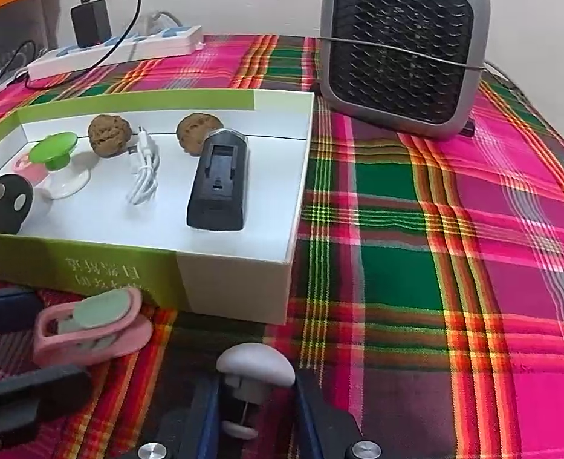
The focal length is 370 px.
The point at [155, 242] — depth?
17.1 cm
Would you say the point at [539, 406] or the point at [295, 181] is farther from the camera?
The point at [295, 181]
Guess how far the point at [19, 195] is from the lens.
17.2 cm
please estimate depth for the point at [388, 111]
25.1 cm
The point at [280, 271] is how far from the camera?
11.8 cm
